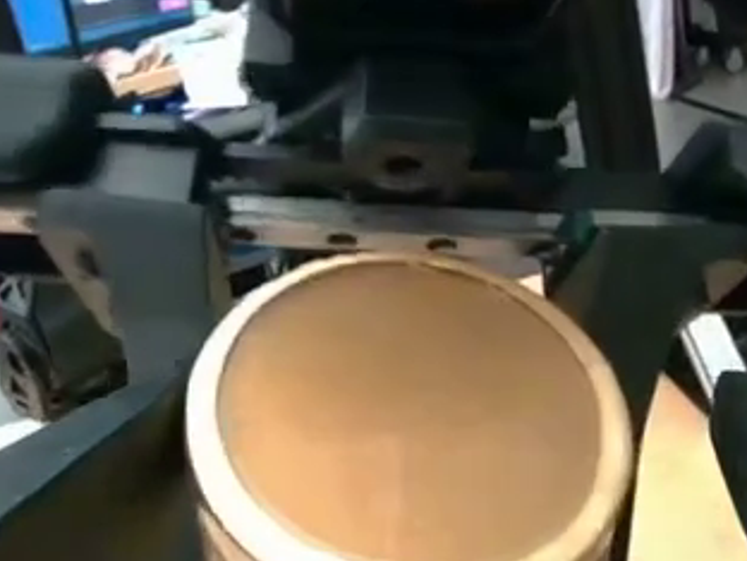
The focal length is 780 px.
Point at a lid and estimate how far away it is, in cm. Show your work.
Position in the image: (410, 425)
Edge pixels: (190, 433), (628, 433)
Apparent span = 628 − 190 = 438 px
Actual span ≈ 5.9 cm
Distance from the camera = focal length × actual span / apparent span = 780 × 5.9 / 438 = 10.5 cm
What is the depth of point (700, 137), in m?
0.145
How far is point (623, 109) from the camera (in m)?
0.444
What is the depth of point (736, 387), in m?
0.103
